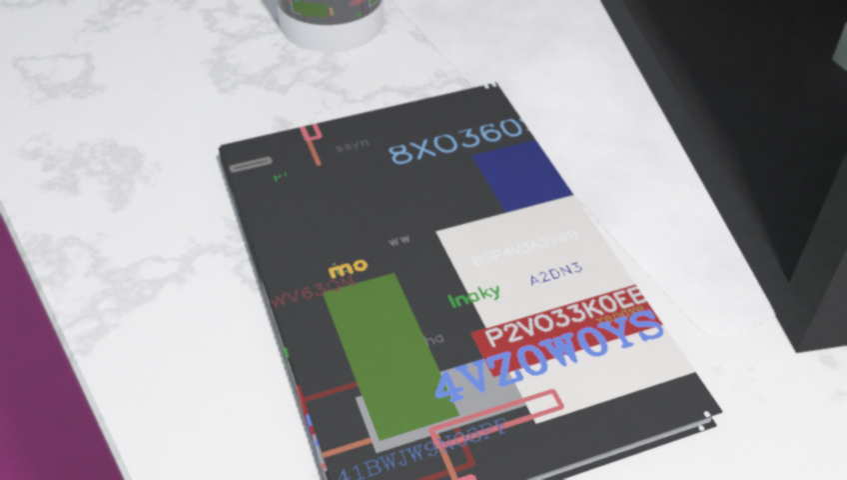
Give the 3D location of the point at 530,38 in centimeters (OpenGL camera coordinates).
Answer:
(5.2, 9.8, -45.7)

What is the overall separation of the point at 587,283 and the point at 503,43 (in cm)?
16.2

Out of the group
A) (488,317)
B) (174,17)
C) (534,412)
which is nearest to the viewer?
(534,412)

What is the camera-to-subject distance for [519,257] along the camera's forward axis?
345 mm

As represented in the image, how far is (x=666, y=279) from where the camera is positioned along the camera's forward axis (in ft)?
1.148

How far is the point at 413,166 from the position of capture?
0.379 meters

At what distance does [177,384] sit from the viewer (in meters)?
0.318

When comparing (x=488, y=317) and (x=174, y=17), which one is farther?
(x=174, y=17)

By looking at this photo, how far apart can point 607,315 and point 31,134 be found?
0.847 ft

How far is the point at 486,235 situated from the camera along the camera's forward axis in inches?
13.89

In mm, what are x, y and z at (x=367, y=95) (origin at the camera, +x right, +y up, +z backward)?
(-26, 66, -426)

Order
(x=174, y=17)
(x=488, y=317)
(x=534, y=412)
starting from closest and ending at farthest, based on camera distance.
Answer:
1. (x=534, y=412)
2. (x=488, y=317)
3. (x=174, y=17)

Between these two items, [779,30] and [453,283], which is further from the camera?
[779,30]

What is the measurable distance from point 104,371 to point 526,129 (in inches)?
7.60

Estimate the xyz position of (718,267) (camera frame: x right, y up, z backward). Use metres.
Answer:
(0.112, -0.010, -0.354)

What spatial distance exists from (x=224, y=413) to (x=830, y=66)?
0.298 metres

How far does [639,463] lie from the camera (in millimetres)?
297

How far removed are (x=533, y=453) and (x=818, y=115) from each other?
0.202 meters

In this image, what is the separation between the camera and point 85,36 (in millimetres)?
458

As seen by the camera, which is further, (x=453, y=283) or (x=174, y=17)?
(x=174, y=17)

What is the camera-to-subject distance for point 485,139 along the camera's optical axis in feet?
1.282

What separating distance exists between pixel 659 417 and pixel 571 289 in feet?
0.189

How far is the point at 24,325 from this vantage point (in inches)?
47.34
